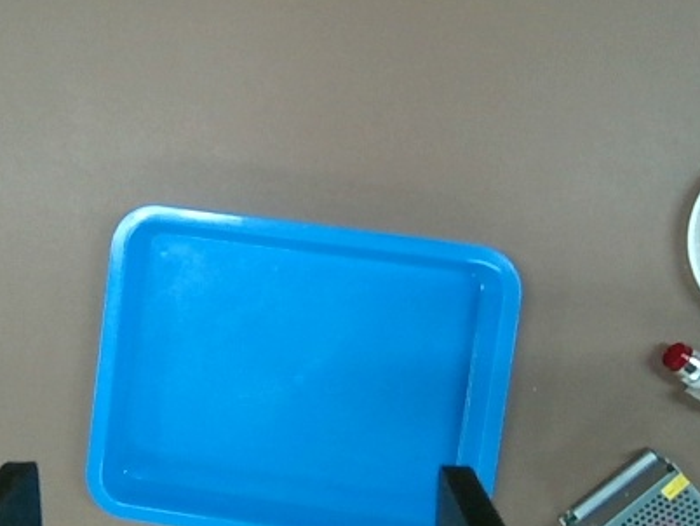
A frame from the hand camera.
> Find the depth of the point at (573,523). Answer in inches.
Approx. 23.0 inches.
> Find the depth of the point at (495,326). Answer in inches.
Approx. 21.7 inches.
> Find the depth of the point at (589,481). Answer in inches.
Approx. 23.4 inches.
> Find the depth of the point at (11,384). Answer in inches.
Approx. 22.1 inches.
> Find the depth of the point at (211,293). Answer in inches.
Approx. 22.3 inches.
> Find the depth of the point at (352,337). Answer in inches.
Approx. 22.6 inches.
